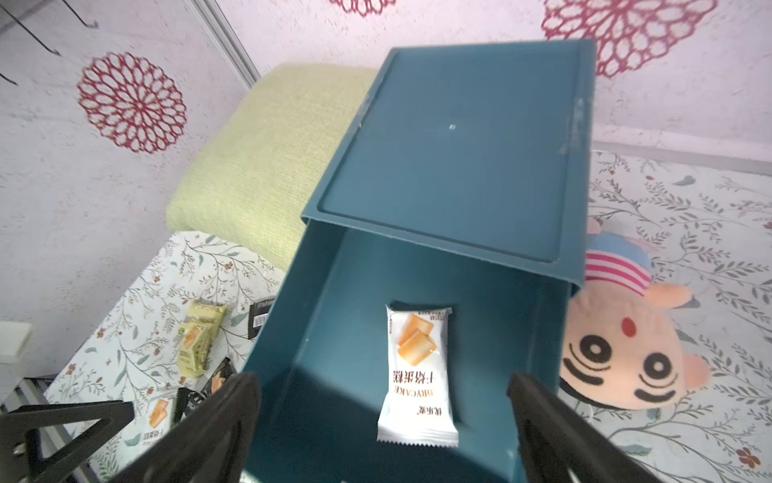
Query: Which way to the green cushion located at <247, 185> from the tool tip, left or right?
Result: Left.
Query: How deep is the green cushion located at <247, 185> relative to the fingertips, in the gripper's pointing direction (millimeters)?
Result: Around 313 millimeters to go.
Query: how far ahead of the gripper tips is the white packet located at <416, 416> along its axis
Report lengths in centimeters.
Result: 5.0 centimeters more.
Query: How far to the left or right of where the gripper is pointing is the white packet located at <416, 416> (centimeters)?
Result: 2.2 centimeters right, roughly.
